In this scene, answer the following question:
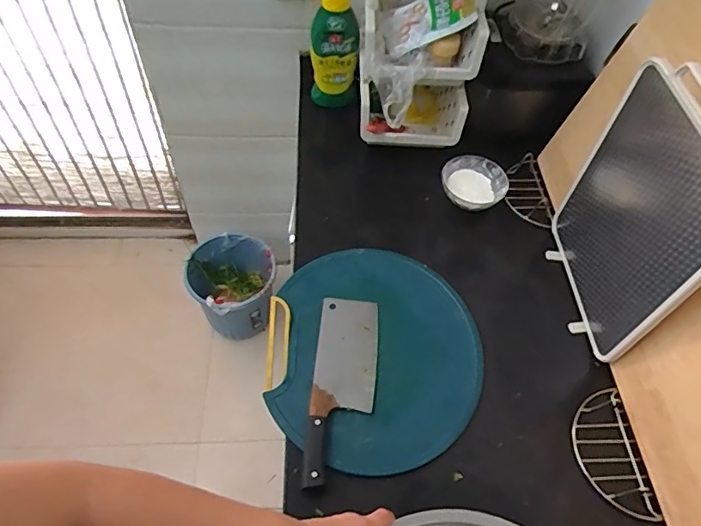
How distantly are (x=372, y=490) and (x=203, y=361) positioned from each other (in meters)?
1.001

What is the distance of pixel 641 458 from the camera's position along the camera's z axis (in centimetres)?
69.9

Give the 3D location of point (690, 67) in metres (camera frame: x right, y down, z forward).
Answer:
(0.396, -0.228, 0.590)

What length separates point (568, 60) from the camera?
0.964m

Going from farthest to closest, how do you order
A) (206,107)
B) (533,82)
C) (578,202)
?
1. (206,107)
2. (533,82)
3. (578,202)

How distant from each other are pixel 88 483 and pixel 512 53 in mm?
973

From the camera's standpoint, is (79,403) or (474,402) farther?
(79,403)

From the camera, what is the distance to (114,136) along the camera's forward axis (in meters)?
1.499

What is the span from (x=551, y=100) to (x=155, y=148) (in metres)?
1.148

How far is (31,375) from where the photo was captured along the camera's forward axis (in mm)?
1481

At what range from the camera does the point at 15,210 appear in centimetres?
168.7

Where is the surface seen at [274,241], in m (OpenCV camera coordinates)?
(-0.248, -0.069, 1.650)

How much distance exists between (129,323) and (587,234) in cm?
128.8

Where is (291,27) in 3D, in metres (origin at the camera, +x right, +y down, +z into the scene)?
(-0.128, -0.512, 1.103)

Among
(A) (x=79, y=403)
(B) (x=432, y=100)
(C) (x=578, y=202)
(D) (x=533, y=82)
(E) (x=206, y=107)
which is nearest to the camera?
(C) (x=578, y=202)

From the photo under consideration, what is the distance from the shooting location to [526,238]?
104.5 cm

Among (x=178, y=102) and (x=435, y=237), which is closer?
(x=435, y=237)

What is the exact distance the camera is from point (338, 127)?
122.4cm

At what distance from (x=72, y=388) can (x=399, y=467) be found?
3.888 feet

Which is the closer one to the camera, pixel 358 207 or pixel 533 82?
pixel 533 82

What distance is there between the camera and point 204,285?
150.0 cm

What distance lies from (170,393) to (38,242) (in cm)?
71.7

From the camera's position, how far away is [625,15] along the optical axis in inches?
35.13
